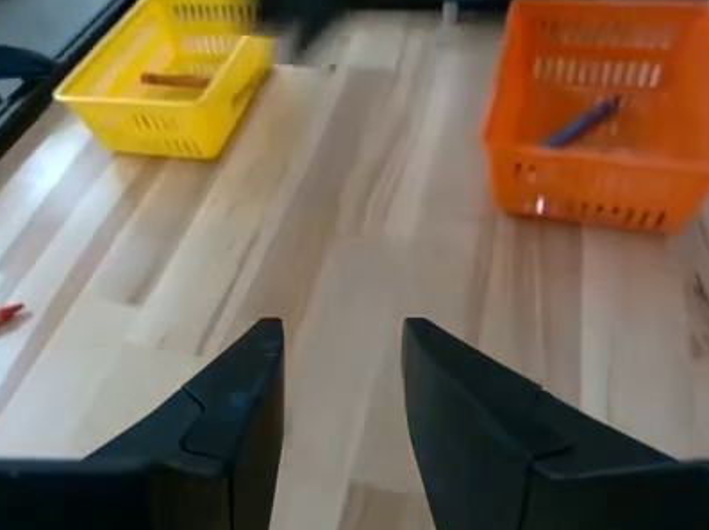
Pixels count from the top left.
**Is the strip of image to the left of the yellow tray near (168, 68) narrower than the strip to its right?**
Yes.

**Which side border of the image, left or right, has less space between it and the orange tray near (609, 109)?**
Right.

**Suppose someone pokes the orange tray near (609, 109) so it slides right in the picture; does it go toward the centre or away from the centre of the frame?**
Away from the centre.

